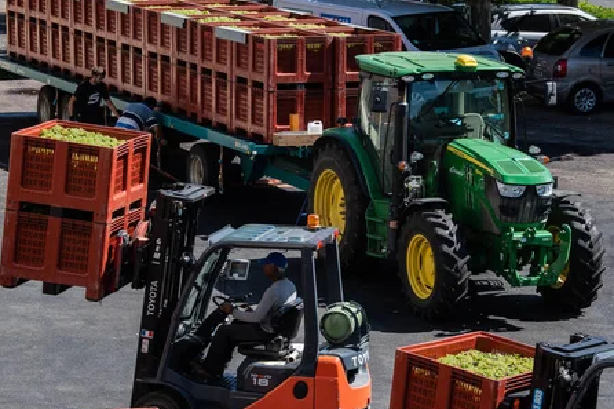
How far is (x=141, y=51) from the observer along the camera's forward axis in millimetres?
21026

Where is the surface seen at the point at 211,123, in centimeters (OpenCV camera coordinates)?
(-125, -106, 1956)

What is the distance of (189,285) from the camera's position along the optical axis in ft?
37.3

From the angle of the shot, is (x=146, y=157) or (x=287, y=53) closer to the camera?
(x=146, y=157)

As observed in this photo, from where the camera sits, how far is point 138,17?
2098cm

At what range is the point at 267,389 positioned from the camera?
11.4 meters

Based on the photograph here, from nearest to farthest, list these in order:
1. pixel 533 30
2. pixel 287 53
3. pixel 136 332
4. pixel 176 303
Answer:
pixel 176 303 → pixel 136 332 → pixel 287 53 → pixel 533 30

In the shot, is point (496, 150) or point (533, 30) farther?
point (533, 30)

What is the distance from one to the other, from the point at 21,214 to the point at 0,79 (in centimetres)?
1414

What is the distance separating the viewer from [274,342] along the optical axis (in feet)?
37.7

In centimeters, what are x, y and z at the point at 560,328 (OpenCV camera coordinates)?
(258, 126, 1522)

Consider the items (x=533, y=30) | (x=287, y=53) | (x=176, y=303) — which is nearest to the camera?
(x=176, y=303)

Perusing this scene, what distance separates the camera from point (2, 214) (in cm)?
1904

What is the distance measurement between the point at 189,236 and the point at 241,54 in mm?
7545

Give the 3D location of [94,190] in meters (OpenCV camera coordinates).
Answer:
(-1.72, -0.11, 12.18)

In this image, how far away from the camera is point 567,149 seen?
2392 centimetres

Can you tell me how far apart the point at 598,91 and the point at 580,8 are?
718cm

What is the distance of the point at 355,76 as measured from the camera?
1870 centimetres

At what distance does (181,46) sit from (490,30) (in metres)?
10.1

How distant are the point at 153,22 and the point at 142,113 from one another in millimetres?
1450

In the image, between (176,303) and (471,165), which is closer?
(176,303)

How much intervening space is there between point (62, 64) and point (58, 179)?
11.3 m

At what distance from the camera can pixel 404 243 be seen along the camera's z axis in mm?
15576
